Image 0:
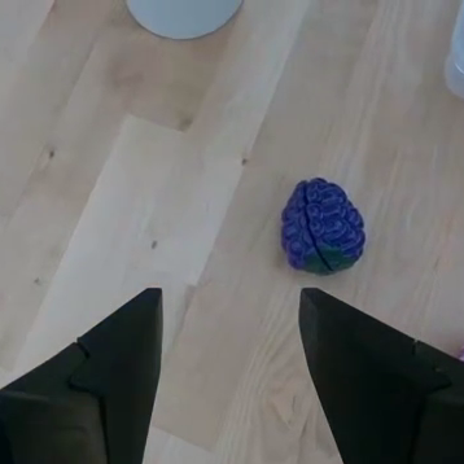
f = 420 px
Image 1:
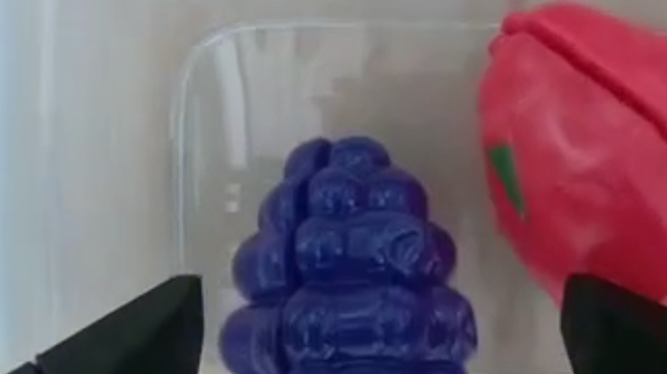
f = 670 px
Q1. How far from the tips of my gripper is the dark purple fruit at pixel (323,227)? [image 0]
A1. 14.2 centimetres

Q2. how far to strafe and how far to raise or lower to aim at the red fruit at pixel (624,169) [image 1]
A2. right by 3.7 centimetres, up by 2.3 centimetres

